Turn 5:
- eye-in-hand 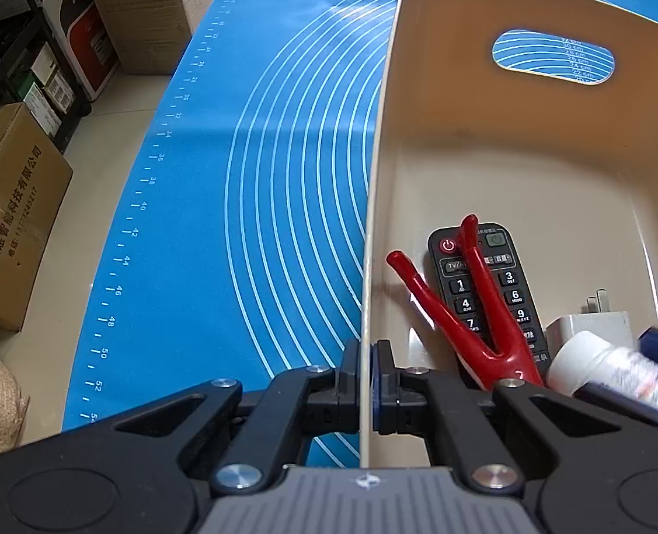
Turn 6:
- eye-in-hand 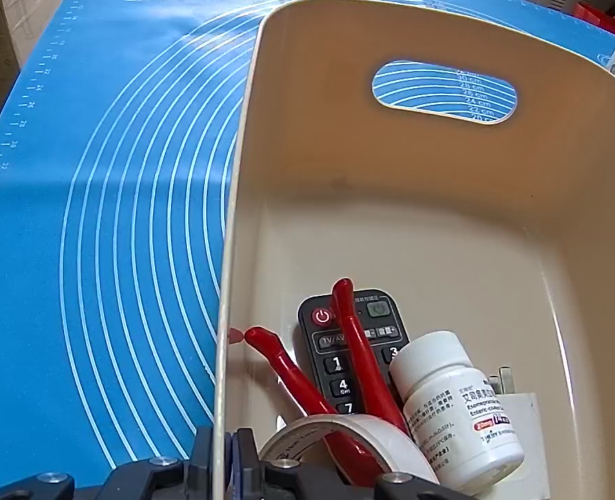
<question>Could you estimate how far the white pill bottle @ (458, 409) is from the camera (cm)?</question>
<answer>17.6</answer>
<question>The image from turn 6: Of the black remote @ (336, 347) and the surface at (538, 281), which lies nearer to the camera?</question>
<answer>black remote @ (336, 347)</answer>
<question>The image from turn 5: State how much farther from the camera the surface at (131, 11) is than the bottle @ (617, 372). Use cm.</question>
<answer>65.3</answer>
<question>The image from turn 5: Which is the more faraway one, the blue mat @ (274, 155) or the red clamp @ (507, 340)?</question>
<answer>blue mat</answer>
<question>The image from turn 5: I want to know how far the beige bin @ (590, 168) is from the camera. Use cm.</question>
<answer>25.9</answer>
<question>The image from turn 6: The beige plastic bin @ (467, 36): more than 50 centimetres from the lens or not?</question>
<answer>no</answer>
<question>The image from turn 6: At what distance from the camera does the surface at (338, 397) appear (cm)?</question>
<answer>21.1</answer>
